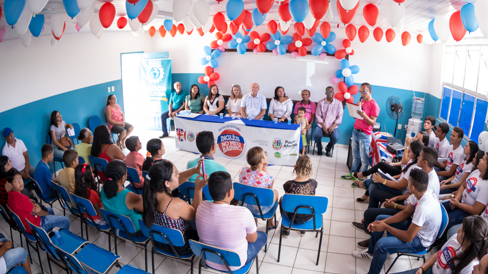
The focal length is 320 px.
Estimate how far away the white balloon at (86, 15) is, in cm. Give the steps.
Edge pixels: (94, 4), (77, 24)
Physical size ~ 29.9 cm
Apparent size = sqrt((94 - 77)**2 + (24 - 4)**2) = 26 px
Depth = focal length * physical size / apparent size = 320 * 29.9 / 26 = 368.0 cm
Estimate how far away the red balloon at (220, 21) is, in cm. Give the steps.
Edge pixels: (217, 12), (224, 33)
Physical size ~ 34.2 cm
Apparent size = sqrt((224 - 217)**2 + (33 - 12)**2) = 22 px
Depth = focal length * physical size / apparent size = 320 * 34.2 / 22 = 497.5 cm
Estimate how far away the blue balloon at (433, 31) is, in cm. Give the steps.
Edge pixels: (430, 21), (435, 41)
Physical size ~ 30.5 cm
Apparent size = sqrt((435 - 430)**2 + (41 - 21)**2) = 21 px
Depth = focal length * physical size / apparent size = 320 * 30.5 / 21 = 464.8 cm
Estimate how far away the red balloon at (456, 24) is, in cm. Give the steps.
Edge pixels: (452, 13), (461, 40)
Physical size ~ 31.4 cm
Apparent size = sqrt((461 - 452)**2 + (40 - 13)**2) = 28 px
Depth = focal length * physical size / apparent size = 320 * 31.4 / 28 = 358.9 cm
